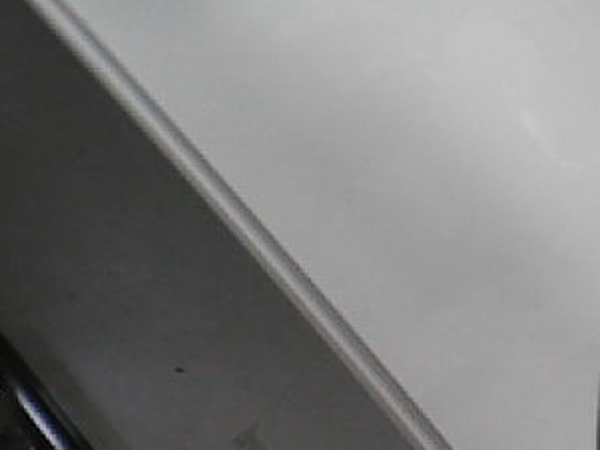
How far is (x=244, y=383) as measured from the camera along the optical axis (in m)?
1.097

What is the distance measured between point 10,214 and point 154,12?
77.4 centimetres

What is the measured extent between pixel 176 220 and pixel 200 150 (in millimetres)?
710

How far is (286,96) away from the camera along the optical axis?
0.373 metres

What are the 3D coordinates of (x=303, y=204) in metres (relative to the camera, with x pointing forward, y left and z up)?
(0.395, -0.002, 0.008)

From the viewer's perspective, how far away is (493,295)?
1.153 ft

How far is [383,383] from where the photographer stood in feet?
1.354

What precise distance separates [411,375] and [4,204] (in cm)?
82.2

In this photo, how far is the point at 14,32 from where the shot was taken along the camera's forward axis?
1163 mm

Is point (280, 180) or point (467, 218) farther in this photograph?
point (280, 180)

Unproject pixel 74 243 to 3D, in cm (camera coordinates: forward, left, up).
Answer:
(111.7, 25.6, -2.1)

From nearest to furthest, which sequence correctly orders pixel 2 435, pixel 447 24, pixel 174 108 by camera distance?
pixel 2 435, pixel 447 24, pixel 174 108

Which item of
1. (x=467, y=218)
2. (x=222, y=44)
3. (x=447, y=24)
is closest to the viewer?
(x=447, y=24)

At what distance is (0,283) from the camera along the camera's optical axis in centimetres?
110.5

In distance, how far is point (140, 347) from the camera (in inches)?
43.28

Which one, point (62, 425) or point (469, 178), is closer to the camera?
point (469, 178)

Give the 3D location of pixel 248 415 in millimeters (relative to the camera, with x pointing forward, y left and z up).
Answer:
(1091, 57, -209)

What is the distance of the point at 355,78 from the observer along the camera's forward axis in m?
0.347

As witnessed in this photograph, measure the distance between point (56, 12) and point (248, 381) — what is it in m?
0.712

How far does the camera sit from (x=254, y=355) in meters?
1.102

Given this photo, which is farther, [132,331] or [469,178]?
[132,331]

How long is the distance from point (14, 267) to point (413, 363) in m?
0.802

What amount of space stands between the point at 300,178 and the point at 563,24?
13.5cm
